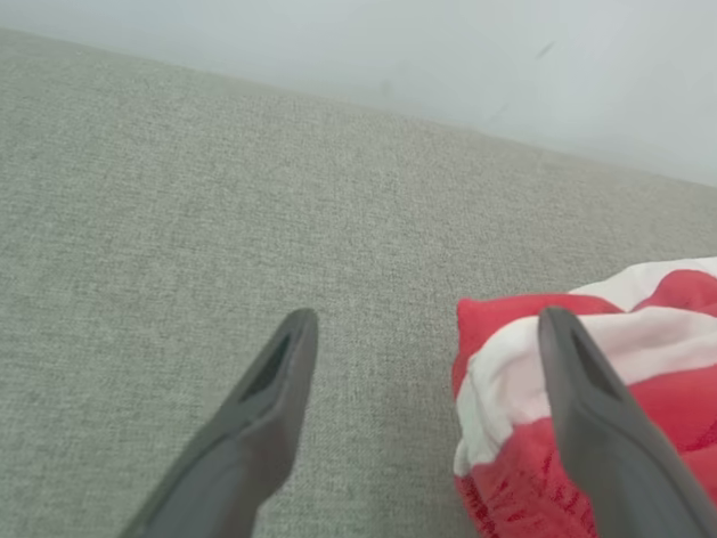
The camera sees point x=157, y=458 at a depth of 14.7 centimeters.
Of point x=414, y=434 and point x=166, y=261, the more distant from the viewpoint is point x=166, y=261.
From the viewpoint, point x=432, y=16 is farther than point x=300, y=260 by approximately 24.0 centimeters.
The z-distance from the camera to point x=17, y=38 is 27.6 centimeters.
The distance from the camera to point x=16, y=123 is 22.9 centimeters.
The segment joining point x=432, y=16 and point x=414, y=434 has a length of 37.7 centimeters.
